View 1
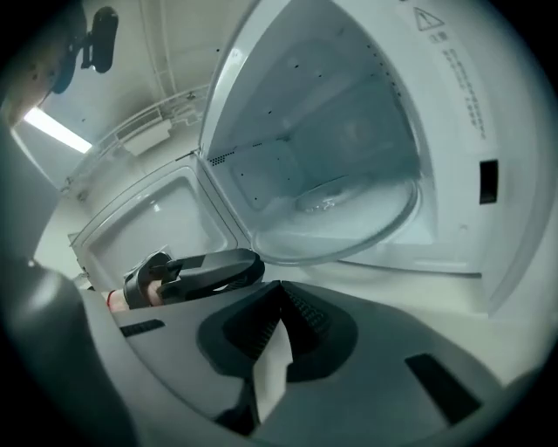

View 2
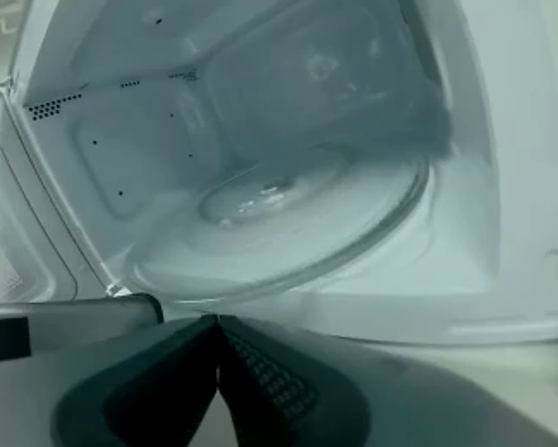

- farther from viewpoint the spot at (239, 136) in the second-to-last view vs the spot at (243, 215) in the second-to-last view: The spot at (243, 215) in the second-to-last view
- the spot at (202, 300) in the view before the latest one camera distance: 0.071 m
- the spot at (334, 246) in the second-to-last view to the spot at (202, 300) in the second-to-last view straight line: 0.119 m
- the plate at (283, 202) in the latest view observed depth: 0.216 m
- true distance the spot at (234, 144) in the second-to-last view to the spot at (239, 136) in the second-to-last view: 0.022 m
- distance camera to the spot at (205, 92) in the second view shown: 0.357 m
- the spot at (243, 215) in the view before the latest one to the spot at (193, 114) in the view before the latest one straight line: 3.327 m
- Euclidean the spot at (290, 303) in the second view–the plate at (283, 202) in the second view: 0.113 m
